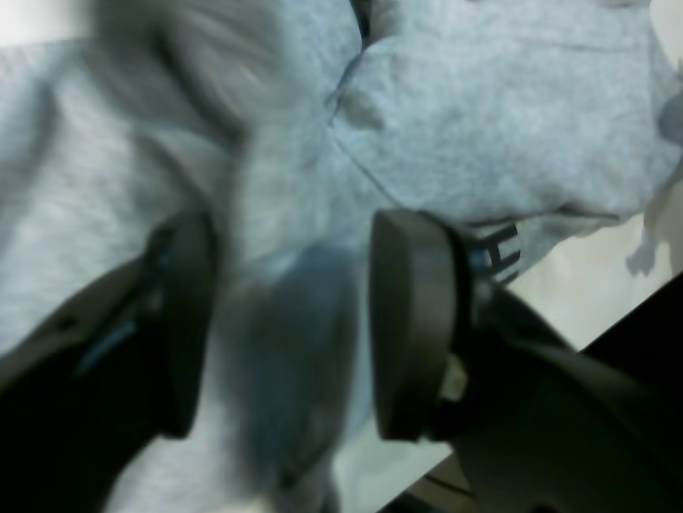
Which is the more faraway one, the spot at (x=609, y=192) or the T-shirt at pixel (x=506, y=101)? the spot at (x=609, y=192)
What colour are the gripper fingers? The gripper fingers are black.
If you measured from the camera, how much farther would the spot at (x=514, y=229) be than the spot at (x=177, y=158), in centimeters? 6.9 centimetres
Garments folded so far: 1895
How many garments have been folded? 1895 garments
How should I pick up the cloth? Pinch a raised fold gently between the fingers and lift slowly so it doesn't slip.
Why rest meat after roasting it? Resting lets the juices settle back through the meat so it stays moist when cut.
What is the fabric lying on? It is lying on a pale, whitish flat surface.
